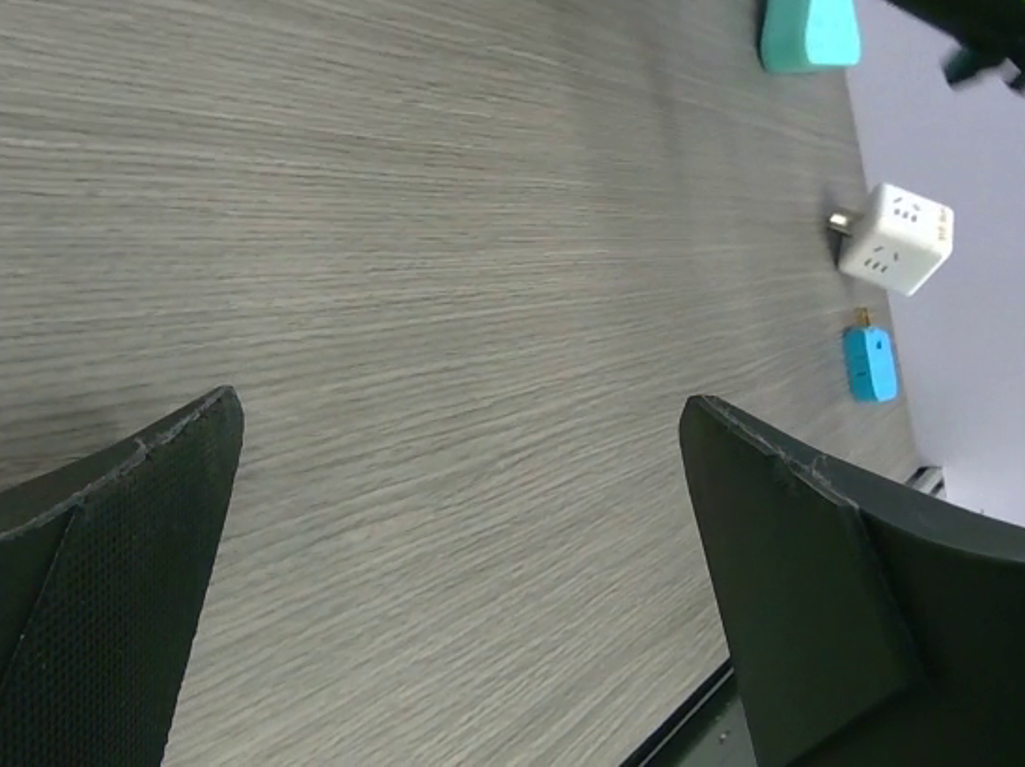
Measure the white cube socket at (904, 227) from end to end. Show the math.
Real span ≈ 7.3 cm
Edge pixels: (882, 286), (918, 194)
Span in pixels = √((918 - 882)² + (286 - 194)²) = 99 px
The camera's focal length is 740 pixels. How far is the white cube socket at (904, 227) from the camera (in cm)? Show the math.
Depth = focal length × real span / span in pixels = 740 × 7.3 / 99 = 54.6 cm
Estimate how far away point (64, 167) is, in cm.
16.3
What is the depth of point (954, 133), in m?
0.659
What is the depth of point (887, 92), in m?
0.689
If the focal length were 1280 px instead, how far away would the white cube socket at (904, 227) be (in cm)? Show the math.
Depth = focal length × real span / span in pixels = 1280 × 7.3 / 99 = 94.4 cm
